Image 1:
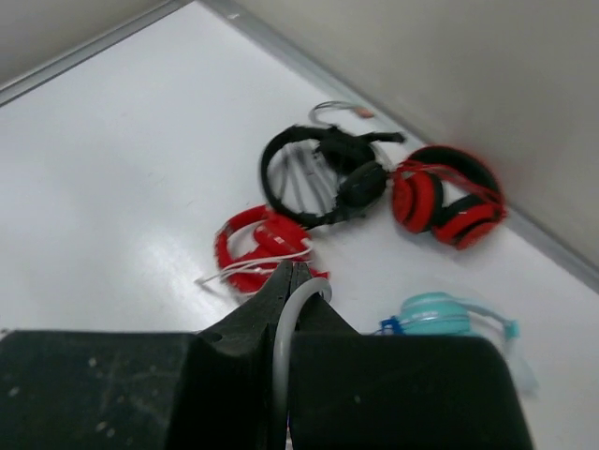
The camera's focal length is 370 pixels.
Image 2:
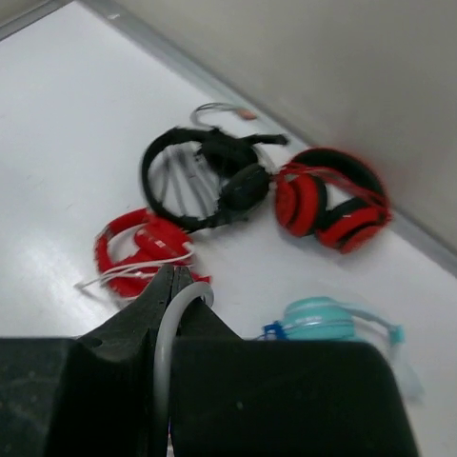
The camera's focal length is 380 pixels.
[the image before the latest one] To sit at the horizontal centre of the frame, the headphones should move left.
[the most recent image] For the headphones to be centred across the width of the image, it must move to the left.
